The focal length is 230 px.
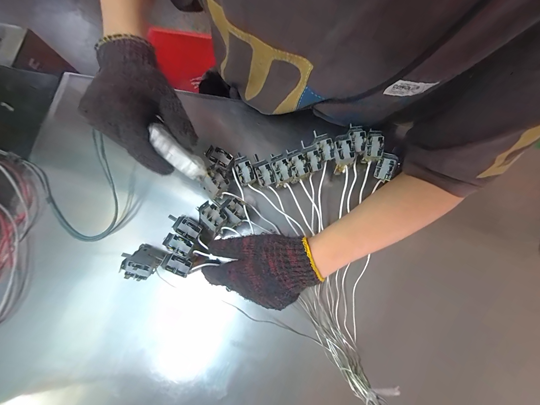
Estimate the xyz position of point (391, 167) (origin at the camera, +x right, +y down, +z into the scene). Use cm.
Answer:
(17.2, -4.9, 32.3)

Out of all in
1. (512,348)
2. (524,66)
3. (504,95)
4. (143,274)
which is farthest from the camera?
(512,348)

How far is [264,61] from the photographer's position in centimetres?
27.6

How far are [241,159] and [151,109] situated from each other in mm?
124

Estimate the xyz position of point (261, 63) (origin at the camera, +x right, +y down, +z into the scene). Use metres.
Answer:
(-0.011, -0.174, 0.285)

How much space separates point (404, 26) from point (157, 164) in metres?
0.26

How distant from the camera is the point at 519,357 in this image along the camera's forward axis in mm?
999

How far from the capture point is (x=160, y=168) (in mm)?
255

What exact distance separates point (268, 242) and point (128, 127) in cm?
19.7

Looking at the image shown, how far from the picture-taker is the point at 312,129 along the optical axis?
1.309ft

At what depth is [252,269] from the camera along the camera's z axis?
27.6 cm

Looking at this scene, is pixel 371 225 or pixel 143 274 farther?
pixel 143 274

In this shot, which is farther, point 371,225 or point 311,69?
point 371,225

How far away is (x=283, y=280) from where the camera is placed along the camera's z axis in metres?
0.28

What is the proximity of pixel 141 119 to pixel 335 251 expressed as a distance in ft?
0.86

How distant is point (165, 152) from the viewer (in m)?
0.25

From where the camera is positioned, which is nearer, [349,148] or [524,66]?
[524,66]

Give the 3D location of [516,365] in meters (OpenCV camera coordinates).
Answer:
(1.071, 0.709, 0.983)

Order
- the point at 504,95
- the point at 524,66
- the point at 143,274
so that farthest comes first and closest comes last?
the point at 143,274
the point at 504,95
the point at 524,66

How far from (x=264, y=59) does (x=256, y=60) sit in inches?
0.70

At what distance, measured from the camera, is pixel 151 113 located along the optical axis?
0.807 feet

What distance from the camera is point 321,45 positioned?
21.6 cm

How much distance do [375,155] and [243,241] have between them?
0.738 feet
